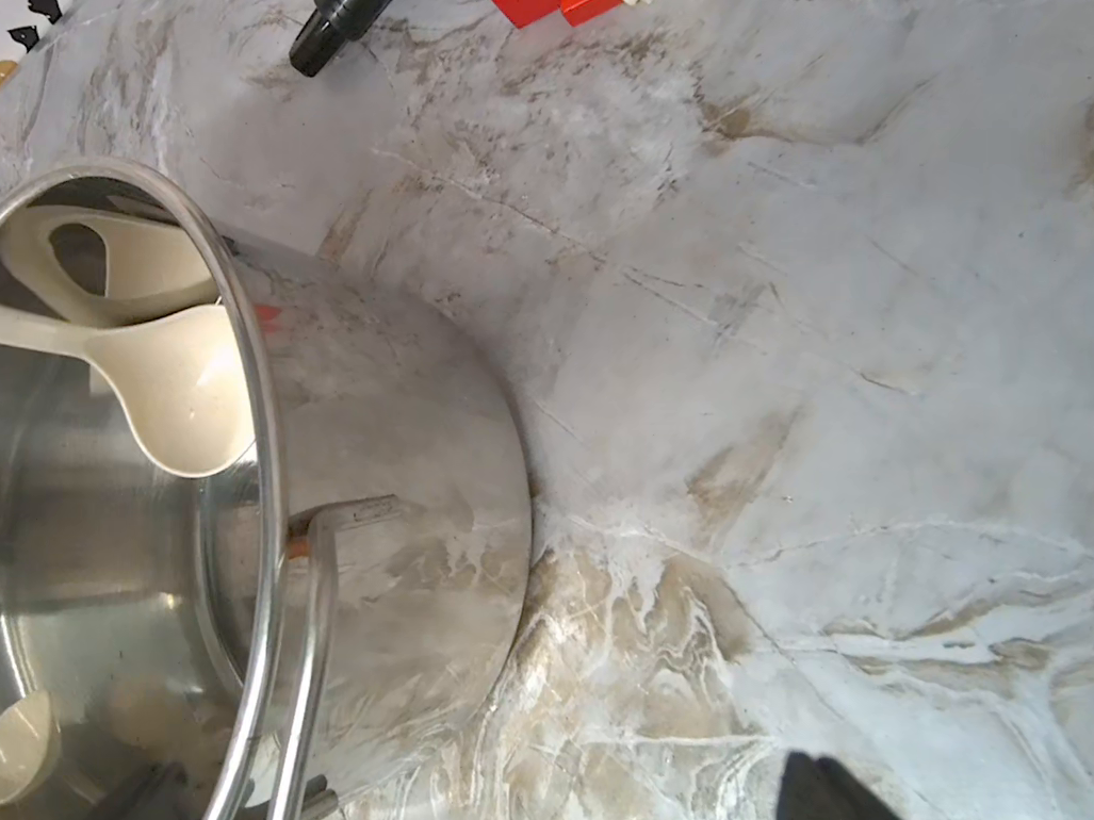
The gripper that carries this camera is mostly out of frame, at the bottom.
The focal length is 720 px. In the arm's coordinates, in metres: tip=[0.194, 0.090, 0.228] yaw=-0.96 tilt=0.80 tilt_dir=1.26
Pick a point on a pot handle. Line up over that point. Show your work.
Pot handle: pixel (331, 518)
Where the gripper would land: (791, 602)
Gap right in the image ≈ -0.099 m
Gap up in the image ≈ 0.030 m
Image right, in the arm's axes = (cos(yaw), sin(yaw)) = (cos(-0.96), sin(-0.96)) = (0.574, -0.819)
Image up, in the arm's axes = (-sin(yaw), cos(yaw)) = (0.819, 0.574)
Move = gap right * image right + gap up * image up = -0.099 * (0.574, -0.819) + 0.030 * (0.819, 0.574) = (-0.032, 0.098) m
Target = tip + move = (0.194, 0.090) + (-0.032, 0.098) = (0.162, 0.188) m
Length of the move = sqrt((-0.032)^2 + 0.098^2) = 0.103 m
Lined up to begin with (within 0.02 m)? 0.103 >= 0.02, so no
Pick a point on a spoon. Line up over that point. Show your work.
Spoon: pixel (4, 767)
Where the gripper would land: (791, 602)
Gap right in the image ≈ -0.302 m
Gap up in the image ≈ -0.074 m
Image right, in the arm's axes = (cos(yaw), sin(yaw)) = (cos(-0.96), sin(-0.96)) = (0.574, -0.819)
Image up, in the arm's axes = (-sin(yaw), cos(yaw)) = (0.819, 0.574)
Move = gap right * image right + gap up * image up = -0.302 * (0.574, -0.819) + (-0.074) * (0.819, 0.574) = (-0.234, 0.205) m
Target = tip + move = (0.194, 0.090) + (-0.234, 0.205) = (-0.040, 0.295) m
Length of the move = sqrt((-0.234)^2 + 0.205^2) = 0.311 m
Lined up to begin with (within 0.02 m)? 0.311 >= 0.02, so no
